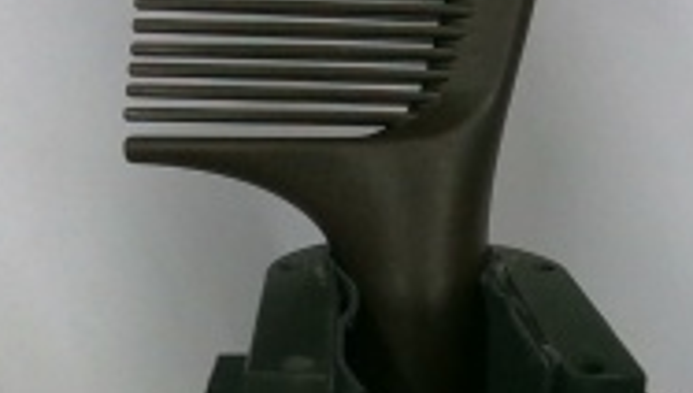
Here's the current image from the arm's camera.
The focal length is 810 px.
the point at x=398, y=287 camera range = 4 inches
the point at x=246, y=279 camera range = 6 inches
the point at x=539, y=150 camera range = 6 inches
